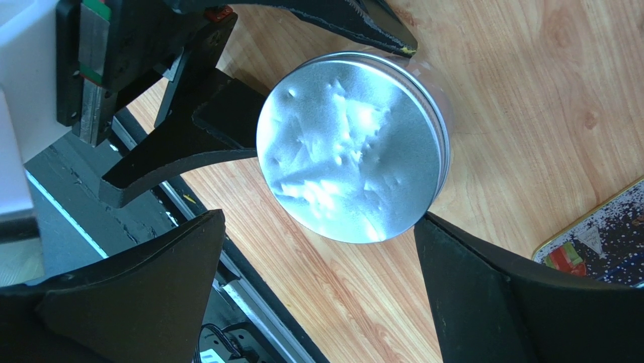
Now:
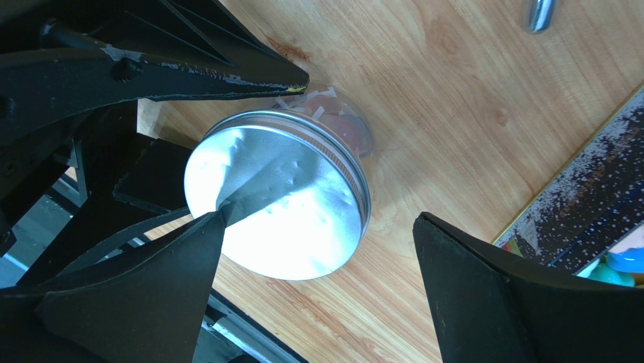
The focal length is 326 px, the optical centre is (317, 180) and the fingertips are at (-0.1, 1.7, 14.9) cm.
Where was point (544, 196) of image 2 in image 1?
[611, 206]
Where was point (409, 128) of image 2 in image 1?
[495, 115]
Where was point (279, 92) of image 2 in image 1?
[395, 49]
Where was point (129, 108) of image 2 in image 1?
[227, 37]
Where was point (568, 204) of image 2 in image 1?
[642, 215]
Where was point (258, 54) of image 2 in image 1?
[380, 8]
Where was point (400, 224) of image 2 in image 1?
[454, 211]
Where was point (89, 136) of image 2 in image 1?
[195, 51]
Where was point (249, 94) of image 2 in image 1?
[372, 41]
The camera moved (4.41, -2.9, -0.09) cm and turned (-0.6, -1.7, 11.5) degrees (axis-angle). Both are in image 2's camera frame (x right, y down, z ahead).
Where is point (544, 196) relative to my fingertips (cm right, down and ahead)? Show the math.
In image 1: (611, 206)
Lens distortion: small
Without the rotation = (611, 206) rotated by (0.6, 1.7, -11.5) degrees = (628, 142)
Disparity in x = 628 - 544 = 84 px
Pixels from centre = 628 - 317 = 311 px
Depth = (focal length * move right - pixels from centre * move ahead) / disparity = (326 * 4.41 - 311 * (-0.09)) / 84 = (1437.66 - (-27.99)) / 84 = 1465.65 / 84 = 17.4 cm
Right of the camera = (x - centre x) * depth / focal length = (544 - 317) * 17.4 / 326 = 12.1 cm
Down from the camera = (y - centre y) * depth / focal length = (196 - 180) * 17.4 / 326 = 0.9 cm
Offset = (right, down, depth) - fingertips = (12.1, 0.9, 17.4) - (-0.1, 1.7, 14.9) = (12.2, -0.8, 2.5) cm
Between the fingers? no
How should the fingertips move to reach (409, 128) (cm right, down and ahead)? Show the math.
In image 1: (495, 115)
Lens distortion: small
Without the rotation = (495, 115) rotated by (0.6, 1.7, -11.5) degrees = (491, 75)
Disparity in x = 491 - 409 = 82 px
Pixels from centre = 491 - 317 = 174 px
Depth = (focal length * move right - pixels from centre * move ahead) / disparity = (326 * 4.41 - 174 * (-0.09)) / 82 = (1437.66 - (-15.66)) / 82 = 1453.32 / 82 = 17.7 cm
Right of the camera = (x - centre x) * depth / focal length = (409 - 317) * 17.7 / 326 = 5.0 cm
Down from the camera = (y - centre y) * depth / focal length = (128 - 180) * 17.7 / 326 = -2.8 cm
Offset = (right, down, depth) - fingertips = (5.0, -2.8, 17.7) - (-0.1, 1.7, 14.9) = (5.1, -4.5, 2.8) cm
Between the fingers? no
